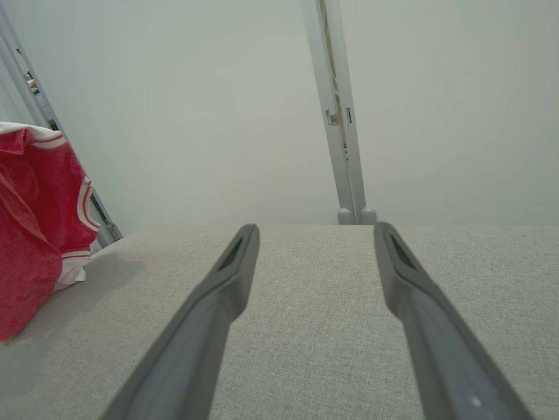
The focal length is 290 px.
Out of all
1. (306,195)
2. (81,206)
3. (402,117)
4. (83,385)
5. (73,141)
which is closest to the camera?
(83,385)

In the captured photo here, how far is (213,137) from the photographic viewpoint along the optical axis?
85.8 centimetres

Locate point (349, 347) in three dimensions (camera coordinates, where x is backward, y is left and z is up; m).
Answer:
(-0.243, -0.060, -0.119)

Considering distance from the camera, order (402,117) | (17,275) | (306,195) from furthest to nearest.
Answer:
1. (306,195)
2. (402,117)
3. (17,275)

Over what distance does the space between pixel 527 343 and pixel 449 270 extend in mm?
101

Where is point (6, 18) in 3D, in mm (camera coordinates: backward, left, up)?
(-920, 877, 614)

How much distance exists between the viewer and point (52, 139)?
1.288 feet

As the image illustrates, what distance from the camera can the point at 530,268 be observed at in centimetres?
26.8

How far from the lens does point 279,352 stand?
25.8cm

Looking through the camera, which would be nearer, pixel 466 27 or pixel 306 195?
pixel 466 27

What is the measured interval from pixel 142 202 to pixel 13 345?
2.568 feet

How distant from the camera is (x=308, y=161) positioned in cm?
77.1

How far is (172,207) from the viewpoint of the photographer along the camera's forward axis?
1072 millimetres

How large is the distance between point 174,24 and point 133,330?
73.9 cm

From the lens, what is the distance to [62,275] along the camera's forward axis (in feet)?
1.549

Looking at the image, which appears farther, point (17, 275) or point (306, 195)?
point (306, 195)

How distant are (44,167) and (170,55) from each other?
0.527 meters

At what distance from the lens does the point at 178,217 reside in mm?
1086

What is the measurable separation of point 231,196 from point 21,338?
61.0cm

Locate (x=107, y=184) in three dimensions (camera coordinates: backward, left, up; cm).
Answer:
(-115.5, 66.6, 10.0)

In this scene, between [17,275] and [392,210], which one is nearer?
[17,275]

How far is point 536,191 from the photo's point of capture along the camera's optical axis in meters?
0.564

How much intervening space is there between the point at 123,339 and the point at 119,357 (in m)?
0.025
